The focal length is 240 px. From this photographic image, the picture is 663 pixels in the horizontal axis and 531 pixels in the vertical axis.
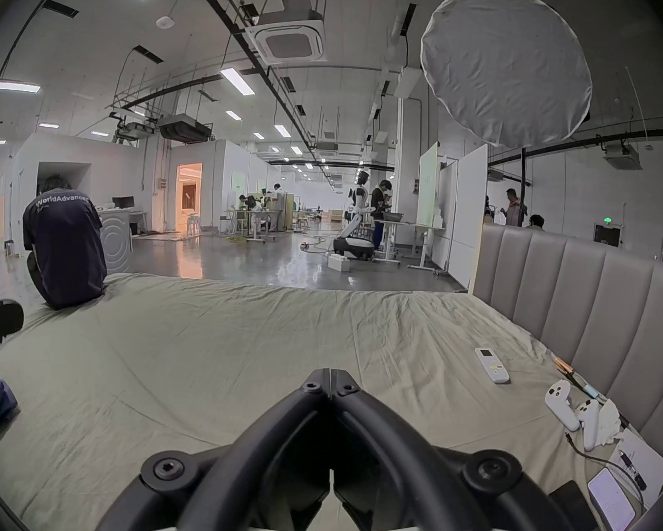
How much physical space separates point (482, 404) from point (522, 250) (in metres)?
0.595

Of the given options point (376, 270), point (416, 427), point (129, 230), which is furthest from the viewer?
point (376, 270)

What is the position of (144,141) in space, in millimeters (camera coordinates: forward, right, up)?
(5243, -5915, 3960)

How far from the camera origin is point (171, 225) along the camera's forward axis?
6420 millimetres

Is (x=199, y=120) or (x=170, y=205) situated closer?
(x=199, y=120)

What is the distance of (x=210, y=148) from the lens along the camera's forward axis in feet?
20.311

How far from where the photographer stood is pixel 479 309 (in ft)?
2.702

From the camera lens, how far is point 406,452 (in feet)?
0.163

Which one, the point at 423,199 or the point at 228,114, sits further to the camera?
the point at 228,114

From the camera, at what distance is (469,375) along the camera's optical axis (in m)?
0.445

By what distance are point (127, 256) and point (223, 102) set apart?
20.223 feet

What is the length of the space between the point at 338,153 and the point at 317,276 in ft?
18.500

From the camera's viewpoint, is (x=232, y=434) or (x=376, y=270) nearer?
(x=232, y=434)

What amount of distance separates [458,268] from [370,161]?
5.257 meters

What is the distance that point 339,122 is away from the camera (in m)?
7.017

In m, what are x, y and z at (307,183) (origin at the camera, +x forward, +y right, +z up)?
(7.048, -0.743, 2.547)

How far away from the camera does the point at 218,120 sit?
6.164m

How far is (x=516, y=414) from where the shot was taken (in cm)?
30.4

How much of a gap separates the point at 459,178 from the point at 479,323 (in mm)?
2964

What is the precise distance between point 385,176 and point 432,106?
101.44 inches

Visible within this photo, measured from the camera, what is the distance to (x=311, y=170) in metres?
6.977

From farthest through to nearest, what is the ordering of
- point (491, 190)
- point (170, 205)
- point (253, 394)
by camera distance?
point (491, 190), point (170, 205), point (253, 394)

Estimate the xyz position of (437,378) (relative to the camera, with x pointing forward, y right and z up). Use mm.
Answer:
(445, 233, -248)
